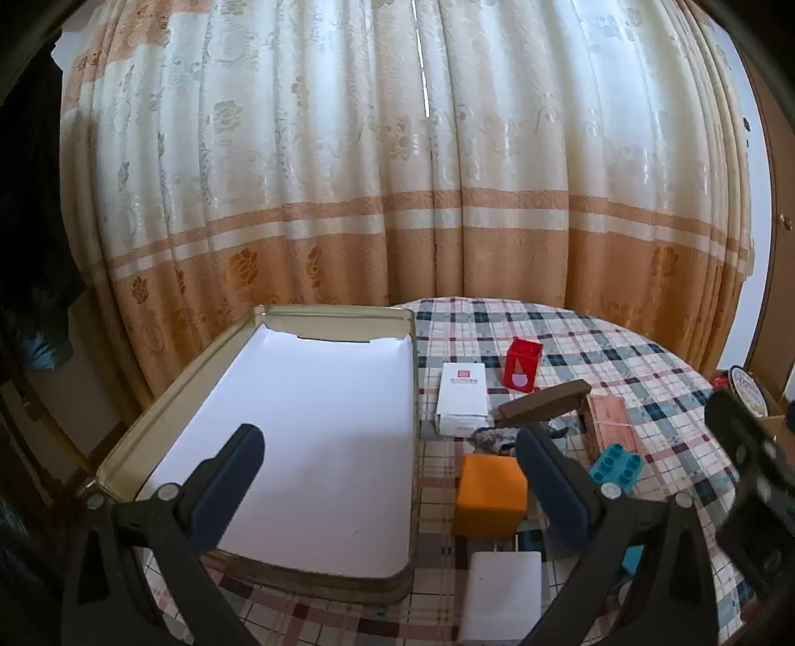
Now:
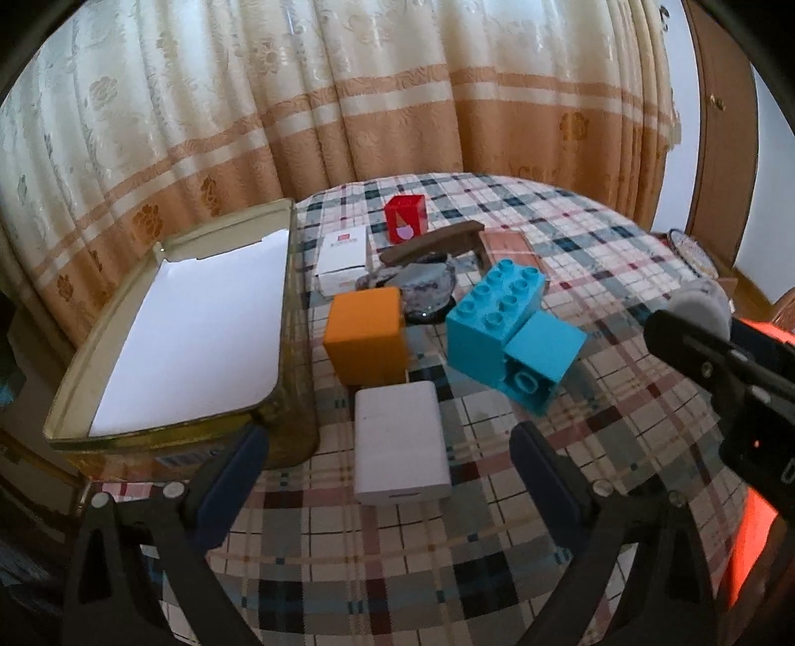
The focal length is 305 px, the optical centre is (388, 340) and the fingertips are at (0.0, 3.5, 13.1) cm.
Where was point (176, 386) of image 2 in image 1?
[268, 482]
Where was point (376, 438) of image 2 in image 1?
[485, 597]
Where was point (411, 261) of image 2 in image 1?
[527, 418]
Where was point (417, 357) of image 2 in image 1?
[522, 519]
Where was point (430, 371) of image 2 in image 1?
[531, 534]
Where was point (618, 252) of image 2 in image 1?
[695, 422]
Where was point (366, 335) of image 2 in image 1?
[495, 507]
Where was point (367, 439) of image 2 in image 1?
[478, 596]
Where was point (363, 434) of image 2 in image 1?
[475, 592]
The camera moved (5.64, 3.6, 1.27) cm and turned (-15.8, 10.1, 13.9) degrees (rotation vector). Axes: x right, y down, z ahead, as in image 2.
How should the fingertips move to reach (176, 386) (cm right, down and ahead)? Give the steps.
Match in image 1: (268, 482)
Lens distortion: too large to triangulate
Depth ~ 17.9 cm
Right of the camera ~ -15.3 cm
Down from the camera ~ 3.3 cm
From the fingertips = (right, down, depth) - fingertips = (-15.3, 3.3, 17.9) - (0.0, 3.5, 13.1) = (-15.3, -0.2, 4.8) cm
Is that point where the fingertips would close? no
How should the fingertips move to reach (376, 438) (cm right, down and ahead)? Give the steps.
Match in image 1: (485, 597)
Lens distortion: too large to triangulate
Depth ~ 12.6 cm
Right of the camera ~ -0.5 cm
Down from the camera ~ 4.2 cm
From the fingertips = (right, down, depth) - fingertips = (-0.5, 4.2, 12.6) - (0.0, 3.5, 13.1) = (-0.5, 0.7, -0.5) cm
Is that point where the fingertips would close? yes
